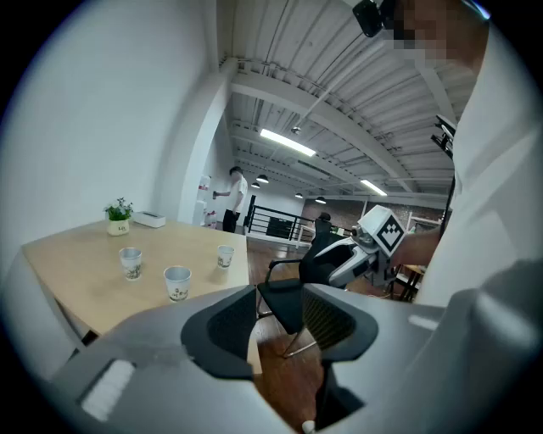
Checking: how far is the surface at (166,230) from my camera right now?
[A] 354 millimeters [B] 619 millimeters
B
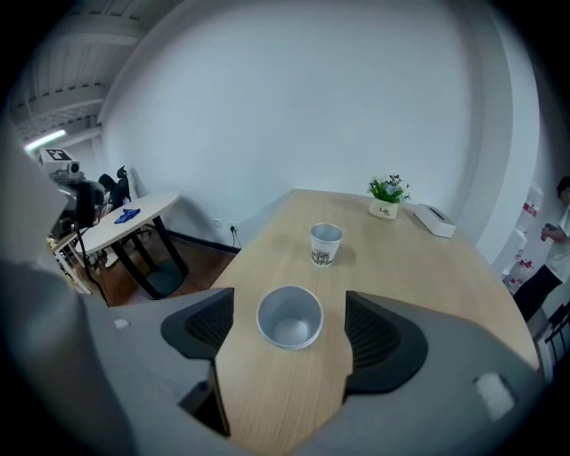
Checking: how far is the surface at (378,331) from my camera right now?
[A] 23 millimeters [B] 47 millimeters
B
